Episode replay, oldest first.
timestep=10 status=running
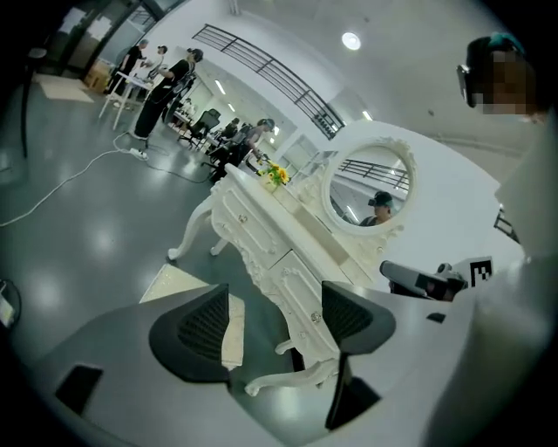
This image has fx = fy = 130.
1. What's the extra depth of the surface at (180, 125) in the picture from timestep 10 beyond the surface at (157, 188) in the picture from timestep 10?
Behind the surface at (157, 188) in the picture from timestep 10, at a greater camera distance, sits the surface at (180, 125) in the picture from timestep 10, by 68.8 inches.
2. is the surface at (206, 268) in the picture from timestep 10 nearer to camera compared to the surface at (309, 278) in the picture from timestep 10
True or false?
False.
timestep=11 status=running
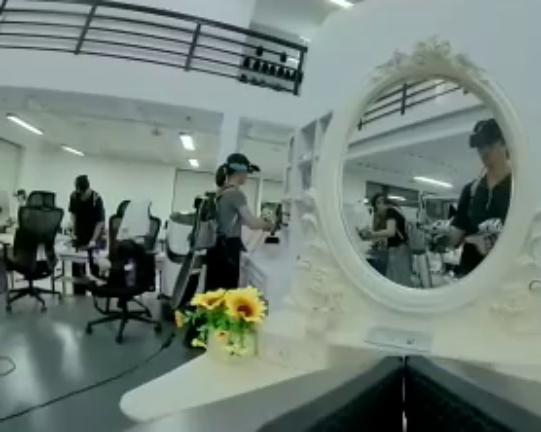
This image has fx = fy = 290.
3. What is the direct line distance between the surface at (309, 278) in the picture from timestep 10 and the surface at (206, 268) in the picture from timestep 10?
The segment joining the surface at (309, 278) in the picture from timestep 10 and the surface at (206, 268) in the picture from timestep 10 has a length of 35.5 inches.
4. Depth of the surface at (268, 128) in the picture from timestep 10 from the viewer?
The depth of the surface at (268, 128) in the picture from timestep 10 is 73.2 inches.
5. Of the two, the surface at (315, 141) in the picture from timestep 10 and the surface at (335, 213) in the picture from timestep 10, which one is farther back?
In terms of distance to the camera, between the surface at (315, 141) in the picture from timestep 10 and the surface at (335, 213) in the picture from timestep 10 the larger belongs to the surface at (315, 141) in the picture from timestep 10.
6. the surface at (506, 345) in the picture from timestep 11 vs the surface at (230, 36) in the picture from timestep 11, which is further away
Between the surface at (506, 345) in the picture from timestep 11 and the surface at (230, 36) in the picture from timestep 11, the object deeper in the scene is the surface at (230, 36) in the picture from timestep 11.
